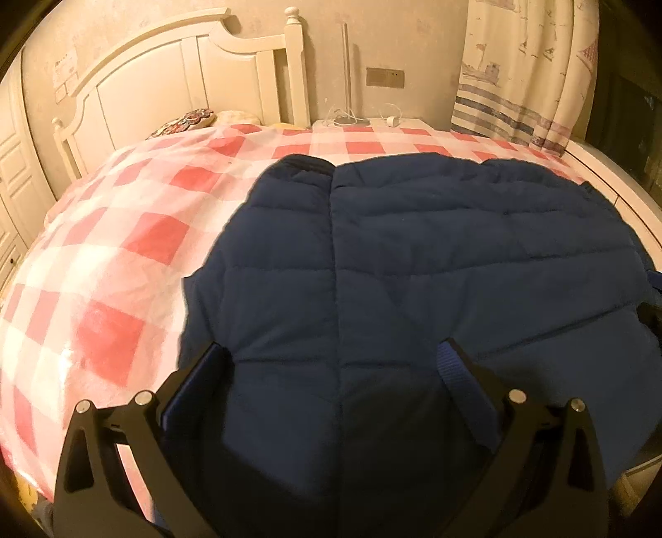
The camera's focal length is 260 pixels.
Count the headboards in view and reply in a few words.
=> One headboard.
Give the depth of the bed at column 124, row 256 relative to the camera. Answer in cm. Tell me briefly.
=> Depth: 16.9 cm.
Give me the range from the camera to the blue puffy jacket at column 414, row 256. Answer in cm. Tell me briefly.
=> Maybe 12.9 cm.
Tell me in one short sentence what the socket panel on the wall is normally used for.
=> It is used to plug in electrical devices for power.
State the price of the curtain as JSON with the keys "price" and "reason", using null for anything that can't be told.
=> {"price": null, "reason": "The photo doesn't show what the curtain cost."}
